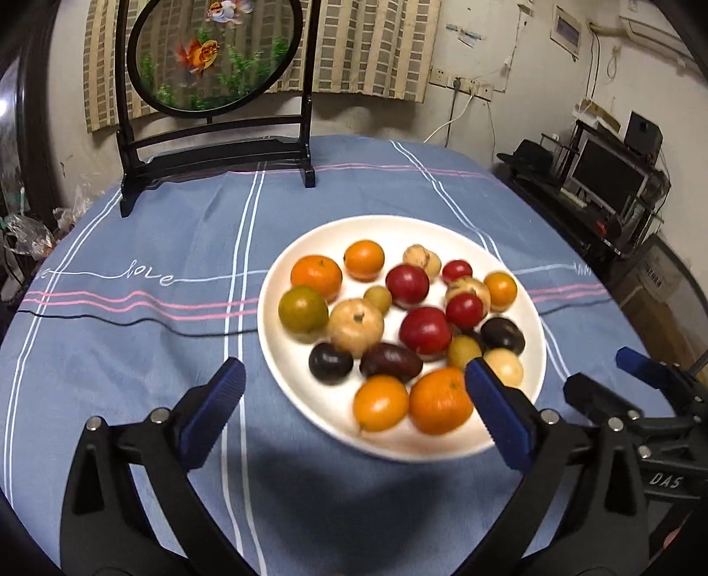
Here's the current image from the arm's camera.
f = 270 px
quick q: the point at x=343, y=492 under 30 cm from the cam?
yes
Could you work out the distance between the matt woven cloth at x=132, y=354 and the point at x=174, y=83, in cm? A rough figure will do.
I'd say 42 cm.
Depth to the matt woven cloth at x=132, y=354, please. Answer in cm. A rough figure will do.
Depth: 17 cm.
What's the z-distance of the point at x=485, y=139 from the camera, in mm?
I'd estimate 1095 mm.
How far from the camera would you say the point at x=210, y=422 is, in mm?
Depth: 75 mm.
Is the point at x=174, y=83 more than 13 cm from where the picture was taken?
yes
